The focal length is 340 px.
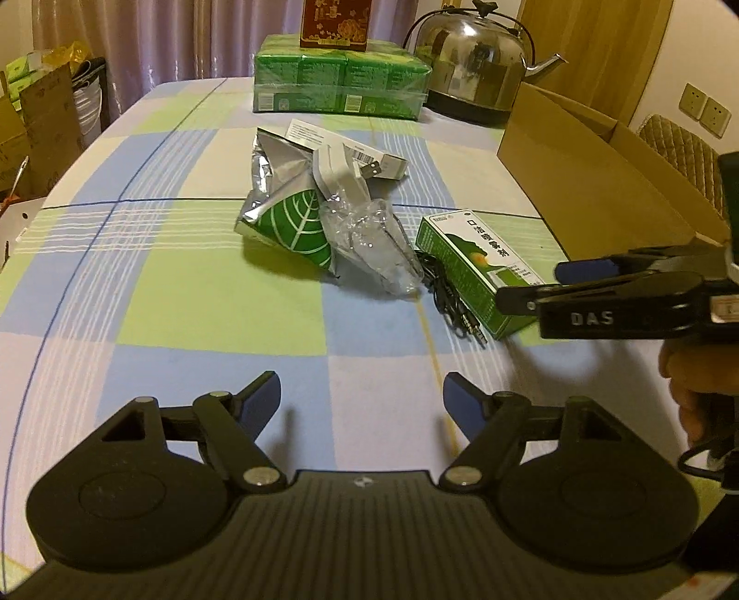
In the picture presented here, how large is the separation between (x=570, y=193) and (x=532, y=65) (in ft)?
1.24

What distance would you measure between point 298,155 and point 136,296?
0.18m

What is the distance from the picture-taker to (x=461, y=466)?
0.06 metres

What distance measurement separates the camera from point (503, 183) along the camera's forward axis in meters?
0.41

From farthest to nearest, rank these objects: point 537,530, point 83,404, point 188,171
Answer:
point 188,171 > point 83,404 > point 537,530

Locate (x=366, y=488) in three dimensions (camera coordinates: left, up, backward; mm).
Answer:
(-1, -36, -57)

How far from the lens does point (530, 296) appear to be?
187 millimetres

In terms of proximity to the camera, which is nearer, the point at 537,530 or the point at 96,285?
the point at 537,530

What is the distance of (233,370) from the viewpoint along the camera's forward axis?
19.7 cm

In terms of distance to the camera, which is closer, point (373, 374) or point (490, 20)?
point (373, 374)

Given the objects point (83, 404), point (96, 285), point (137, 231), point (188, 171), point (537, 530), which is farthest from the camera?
point (188, 171)

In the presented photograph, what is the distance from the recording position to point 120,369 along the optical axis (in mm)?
180

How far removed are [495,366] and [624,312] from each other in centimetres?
11.7

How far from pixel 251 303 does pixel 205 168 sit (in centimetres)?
20.7

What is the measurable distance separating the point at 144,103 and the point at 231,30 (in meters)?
0.95

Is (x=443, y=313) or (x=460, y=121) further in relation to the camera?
(x=460, y=121)

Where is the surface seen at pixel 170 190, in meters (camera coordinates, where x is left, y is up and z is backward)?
(0.201, 0.108, -0.308)

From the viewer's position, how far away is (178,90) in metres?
0.51

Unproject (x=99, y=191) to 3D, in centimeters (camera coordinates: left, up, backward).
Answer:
(29.9, 11.7, -29.5)

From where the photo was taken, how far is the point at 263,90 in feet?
1.40

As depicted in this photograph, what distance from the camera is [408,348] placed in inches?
8.93

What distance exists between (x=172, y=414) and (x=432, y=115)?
1.984 feet

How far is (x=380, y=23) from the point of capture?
1.12 m
